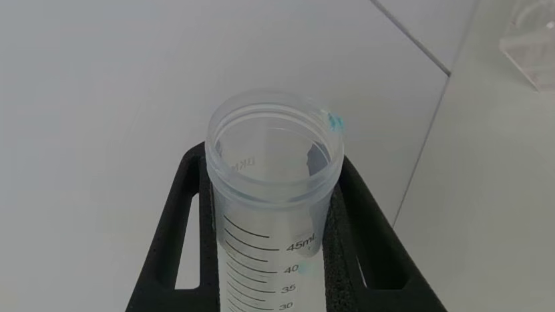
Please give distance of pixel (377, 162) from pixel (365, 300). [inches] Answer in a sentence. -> My estimate is 15.1 inches.
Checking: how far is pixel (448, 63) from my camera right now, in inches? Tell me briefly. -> About 19.9 inches from the camera.
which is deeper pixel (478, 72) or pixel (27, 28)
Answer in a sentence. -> It's pixel (478, 72).
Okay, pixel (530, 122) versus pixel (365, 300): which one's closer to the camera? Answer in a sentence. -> Pixel (365, 300) is the nearer one.
